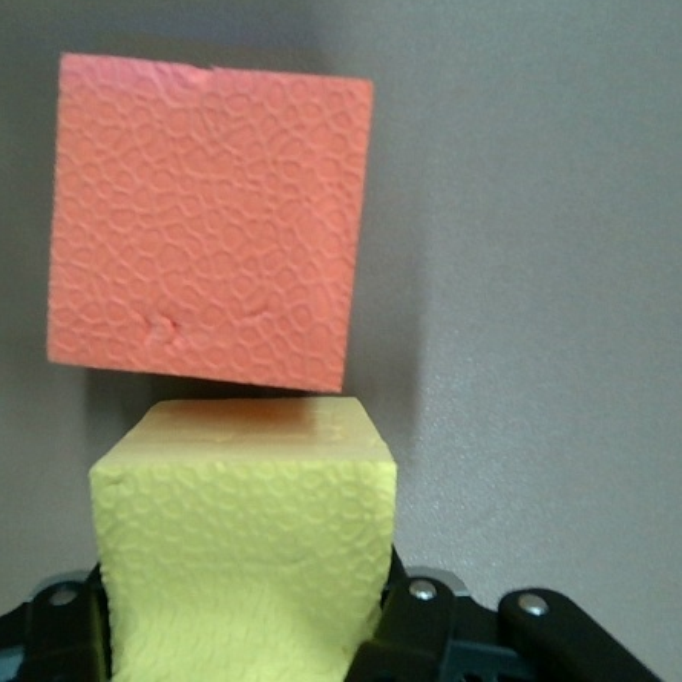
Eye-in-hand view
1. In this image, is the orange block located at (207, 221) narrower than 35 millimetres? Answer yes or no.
No
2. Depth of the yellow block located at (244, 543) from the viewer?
109 millimetres
